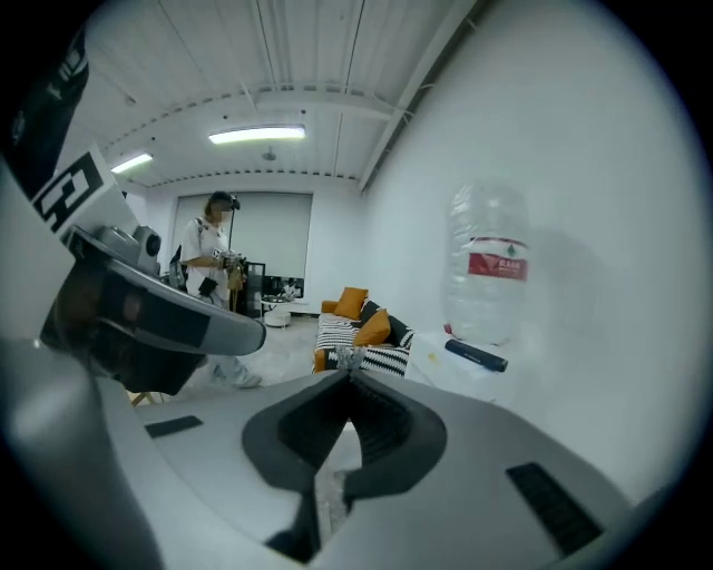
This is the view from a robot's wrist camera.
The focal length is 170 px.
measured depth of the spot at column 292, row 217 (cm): 307.6
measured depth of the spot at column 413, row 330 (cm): 117.9
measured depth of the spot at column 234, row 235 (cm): 296.4
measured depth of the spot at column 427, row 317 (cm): 103.7
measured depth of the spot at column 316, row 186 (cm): 293.9
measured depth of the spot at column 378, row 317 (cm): 141.6
